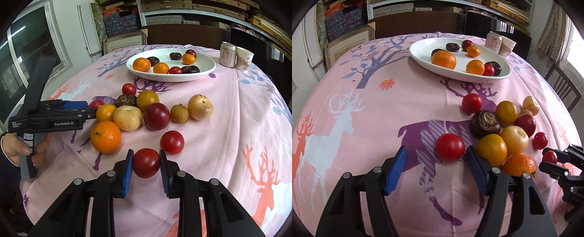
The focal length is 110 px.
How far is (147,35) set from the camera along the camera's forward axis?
94.1 cm

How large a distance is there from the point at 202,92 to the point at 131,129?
16.2 centimetres

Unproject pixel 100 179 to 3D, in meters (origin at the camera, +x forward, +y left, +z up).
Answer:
(0.068, 0.032, -0.039)

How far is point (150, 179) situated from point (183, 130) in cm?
8.3

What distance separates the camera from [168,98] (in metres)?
0.205

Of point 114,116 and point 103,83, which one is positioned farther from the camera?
point 103,83

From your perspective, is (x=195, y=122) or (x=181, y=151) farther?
(x=195, y=122)

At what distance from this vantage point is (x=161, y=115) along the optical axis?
0.145 metres

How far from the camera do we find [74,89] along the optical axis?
1.046ft

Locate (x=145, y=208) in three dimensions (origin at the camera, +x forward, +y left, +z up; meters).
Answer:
(0.097, 0.001, -0.091)

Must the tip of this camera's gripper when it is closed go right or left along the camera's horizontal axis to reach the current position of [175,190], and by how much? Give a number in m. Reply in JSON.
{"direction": "right", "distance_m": 0.018}

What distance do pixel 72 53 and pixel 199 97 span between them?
4.807 feet

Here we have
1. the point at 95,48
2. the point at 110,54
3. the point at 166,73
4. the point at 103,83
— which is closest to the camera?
the point at 166,73

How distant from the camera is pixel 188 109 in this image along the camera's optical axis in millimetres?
160

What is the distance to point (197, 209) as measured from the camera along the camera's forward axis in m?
0.042

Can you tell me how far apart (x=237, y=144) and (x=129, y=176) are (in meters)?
0.148

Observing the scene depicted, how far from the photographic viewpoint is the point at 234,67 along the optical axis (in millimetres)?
274

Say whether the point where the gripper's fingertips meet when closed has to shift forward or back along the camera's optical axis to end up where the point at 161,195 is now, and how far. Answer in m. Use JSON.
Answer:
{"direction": "back", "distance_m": 0.025}

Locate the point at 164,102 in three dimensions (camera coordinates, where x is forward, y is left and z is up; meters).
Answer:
(0.200, -0.033, 0.040)

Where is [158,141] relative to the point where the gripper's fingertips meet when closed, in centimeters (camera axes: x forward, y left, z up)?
(2.3, -1.5, 1.2)

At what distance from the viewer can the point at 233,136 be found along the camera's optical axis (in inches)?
5.13

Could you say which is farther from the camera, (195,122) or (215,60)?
(215,60)

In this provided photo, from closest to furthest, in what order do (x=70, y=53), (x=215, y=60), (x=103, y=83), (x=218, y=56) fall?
(x=103, y=83) < (x=215, y=60) < (x=218, y=56) < (x=70, y=53)

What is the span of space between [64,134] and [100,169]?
130 mm

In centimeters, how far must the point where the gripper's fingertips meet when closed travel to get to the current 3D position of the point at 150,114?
5.3

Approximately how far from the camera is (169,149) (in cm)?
12.2

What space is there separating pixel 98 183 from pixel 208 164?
12.1 cm
